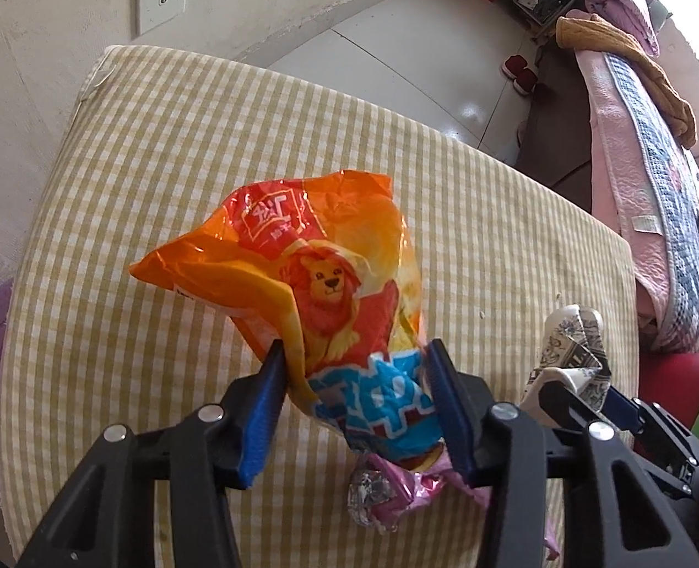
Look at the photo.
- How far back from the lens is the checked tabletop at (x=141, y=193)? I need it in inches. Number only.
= 5.7
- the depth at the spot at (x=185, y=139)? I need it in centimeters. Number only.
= 15.9
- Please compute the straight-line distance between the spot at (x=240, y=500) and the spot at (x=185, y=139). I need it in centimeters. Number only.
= 18.9
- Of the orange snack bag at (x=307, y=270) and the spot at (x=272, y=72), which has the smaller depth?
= orange snack bag at (x=307, y=270)
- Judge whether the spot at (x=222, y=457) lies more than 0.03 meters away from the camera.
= yes
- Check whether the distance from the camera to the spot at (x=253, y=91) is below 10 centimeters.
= no
